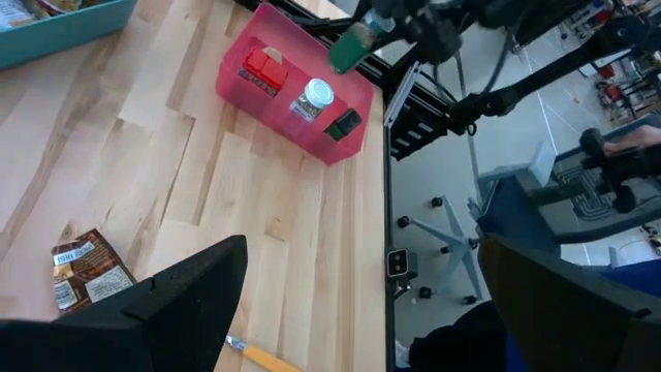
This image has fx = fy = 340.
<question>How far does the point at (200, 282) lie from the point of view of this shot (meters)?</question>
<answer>0.078 m</answer>
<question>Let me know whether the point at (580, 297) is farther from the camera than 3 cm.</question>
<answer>yep</answer>
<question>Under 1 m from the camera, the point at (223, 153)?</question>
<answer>yep</answer>
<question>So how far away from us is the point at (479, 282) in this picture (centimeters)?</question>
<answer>201.0 cm</answer>
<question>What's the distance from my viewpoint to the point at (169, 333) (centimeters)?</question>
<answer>6.6 cm</answer>
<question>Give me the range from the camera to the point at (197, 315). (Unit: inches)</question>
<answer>3.0 in</answer>
